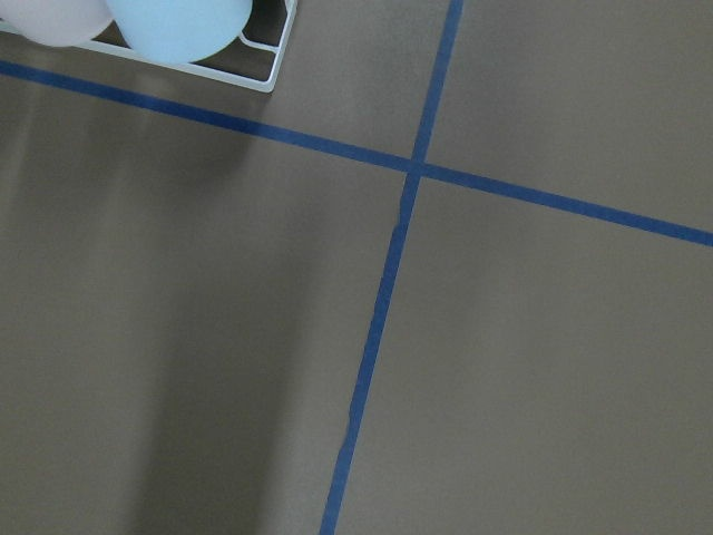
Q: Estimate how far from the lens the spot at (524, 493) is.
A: 35.4 cm
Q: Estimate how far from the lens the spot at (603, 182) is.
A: 36.9 cm
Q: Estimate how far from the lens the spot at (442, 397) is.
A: 35.7 cm
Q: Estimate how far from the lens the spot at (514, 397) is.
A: 35.8 cm
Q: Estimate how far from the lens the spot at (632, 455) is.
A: 35.7 cm
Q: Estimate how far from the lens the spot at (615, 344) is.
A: 36.1 cm
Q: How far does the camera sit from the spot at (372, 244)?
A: 36.2 cm
